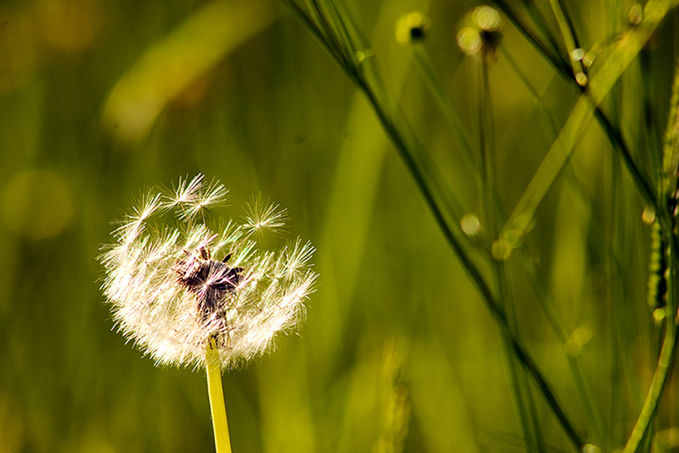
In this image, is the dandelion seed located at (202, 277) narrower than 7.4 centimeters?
yes

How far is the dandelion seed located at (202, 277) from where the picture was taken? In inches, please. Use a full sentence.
The distance from the camera to the dandelion seed located at (202, 277) is 7.8 inches.

